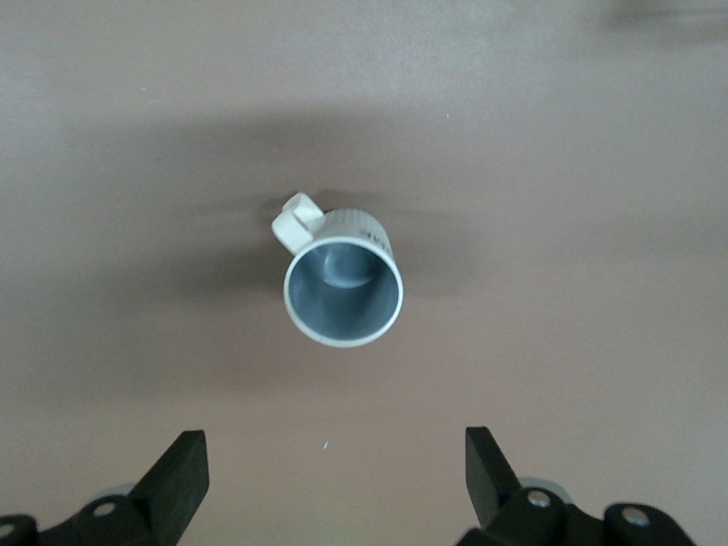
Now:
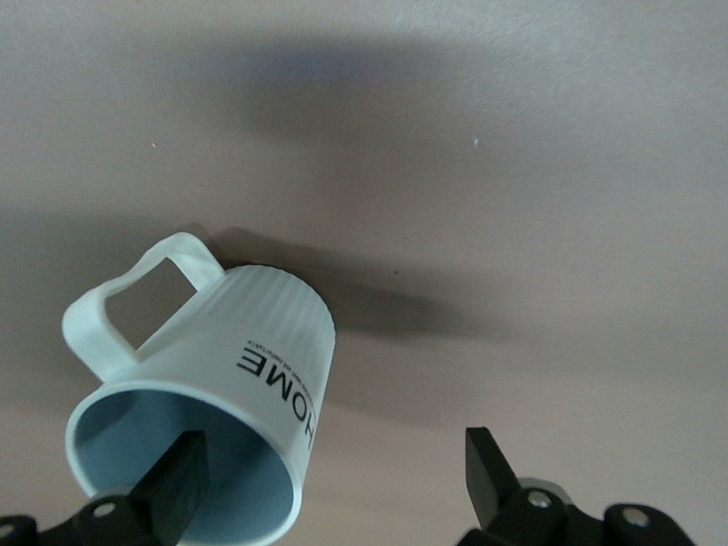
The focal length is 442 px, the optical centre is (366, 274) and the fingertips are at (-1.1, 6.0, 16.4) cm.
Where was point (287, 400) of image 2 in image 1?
[384, 249]
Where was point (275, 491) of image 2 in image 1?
[392, 294]
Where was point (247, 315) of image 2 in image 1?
[351, 222]
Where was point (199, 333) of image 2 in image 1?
[334, 227]
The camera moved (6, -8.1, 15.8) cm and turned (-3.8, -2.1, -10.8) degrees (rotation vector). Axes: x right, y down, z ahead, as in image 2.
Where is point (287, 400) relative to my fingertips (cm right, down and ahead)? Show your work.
In image 1: (384, 249)
Lens distortion: small
Without the rotation = (384, 249) rotated by (3.8, 2.1, 10.8) degrees = (407, 225)
Disparity in y = 225 − 400 = -175 px
Pixels from centre = 225 − 274 = -49 px
Depth = (focal length × move down − pixels from centre × move ahead) / disparity = (442 × (-8.1) − (-49) × 15.8) / (-175) = (-3580.2 − (-774.2)) / (-175) = -2806 / (-175) = 16.0 cm
Right of the camera = (x − centre x) × depth / focal length = (287 − 366) × 16.0 / 442 = -2.9 cm
Down from the camera = (y − centre y) × depth / focal length = (400 − 274) × 16.0 / 442 = 4.6 cm
From the fingertips = (right, down, depth) − fingertips = (-2.9, 4.6, 16.0) − (-1.1, 6.0, 16.4) = (-1.8, -1.4, -0.4) cm
Would the fingertips close on that exact spot? maybe
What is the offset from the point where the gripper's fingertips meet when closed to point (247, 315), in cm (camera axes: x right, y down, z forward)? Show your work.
In image 1: (351, 222)
Lens distortion: small
Without the rotation = (351, 222) rotated by (3.8, 2.1, 10.8) degrees = (380, 192)
Disparity in x = 380 − 247 = 133 px
Pixels from centre = 380 − 366 = 14 px
Depth = (focal length × move right − pixels from centre × move ahead) / disparity = (442 × 6 − 14 × 15.8) / 133 = (2652 − 221.2) / 133 = 2430.8 / 133 = 18.3 cm
Right of the camera = (x − centre x) × depth / focal length = (247 − 366) × 18.3 / 442 = -4.9 cm
Down from the camera = (y − centre y) × depth / focal length = (315 − 274) × 18.3 / 442 = 1.7 cm
From the fingertips = (right, down, depth) − fingertips = (-4.9, 1.7, 18.3) − (-1.1, 6.0, 16.4) = (-3.8, -4.3, 1.9) cm
Would the fingertips close on that exact spot? no
